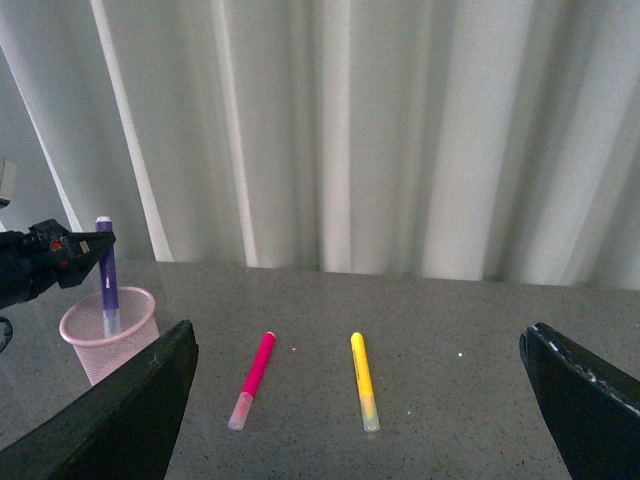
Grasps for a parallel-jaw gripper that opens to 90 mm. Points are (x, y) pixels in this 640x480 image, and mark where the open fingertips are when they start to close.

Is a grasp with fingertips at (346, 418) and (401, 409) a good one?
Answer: No

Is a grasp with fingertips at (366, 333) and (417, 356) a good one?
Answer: No

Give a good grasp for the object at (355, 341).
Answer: [[345, 375], [378, 373]]

